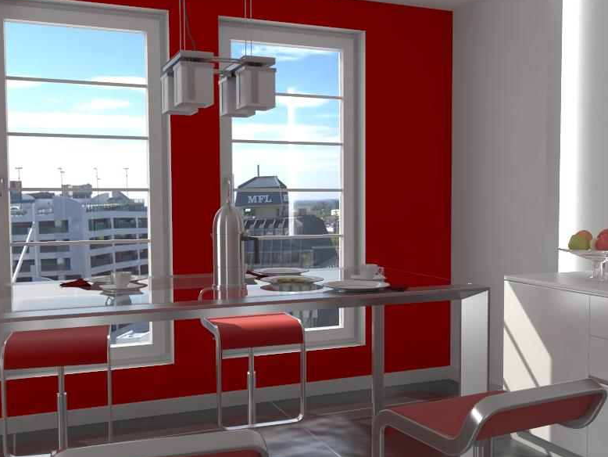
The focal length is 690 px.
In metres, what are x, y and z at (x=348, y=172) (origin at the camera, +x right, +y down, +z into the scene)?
(0.30, -0.38, 4.72)

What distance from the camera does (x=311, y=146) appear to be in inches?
182

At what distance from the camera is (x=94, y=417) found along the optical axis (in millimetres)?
4013

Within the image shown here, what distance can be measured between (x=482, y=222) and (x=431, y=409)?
2983mm

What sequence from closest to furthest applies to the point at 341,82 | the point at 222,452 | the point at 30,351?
the point at 222,452, the point at 30,351, the point at 341,82

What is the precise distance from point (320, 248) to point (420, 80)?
135cm

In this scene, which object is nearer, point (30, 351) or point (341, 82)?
point (30, 351)

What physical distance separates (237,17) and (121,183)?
124 centimetres

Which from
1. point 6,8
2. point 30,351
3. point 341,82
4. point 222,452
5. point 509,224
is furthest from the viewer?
point 341,82

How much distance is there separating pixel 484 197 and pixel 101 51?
2.56 m

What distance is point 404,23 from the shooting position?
4.72m

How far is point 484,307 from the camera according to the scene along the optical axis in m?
2.24

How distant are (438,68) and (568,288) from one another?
2149 mm

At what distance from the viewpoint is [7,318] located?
66.6 inches

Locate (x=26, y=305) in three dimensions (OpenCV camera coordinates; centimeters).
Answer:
(-75, 21, 189)

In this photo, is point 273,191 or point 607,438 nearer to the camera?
point 607,438

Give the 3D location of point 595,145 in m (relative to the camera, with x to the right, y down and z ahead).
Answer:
(1.67, -0.48, 3.94)

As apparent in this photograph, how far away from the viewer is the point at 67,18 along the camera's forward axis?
158 inches

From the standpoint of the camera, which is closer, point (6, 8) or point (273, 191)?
point (6, 8)

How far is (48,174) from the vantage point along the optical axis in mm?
4011

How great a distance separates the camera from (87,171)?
4093 mm

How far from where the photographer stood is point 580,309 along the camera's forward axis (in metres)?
3.16

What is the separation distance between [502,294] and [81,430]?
267 cm
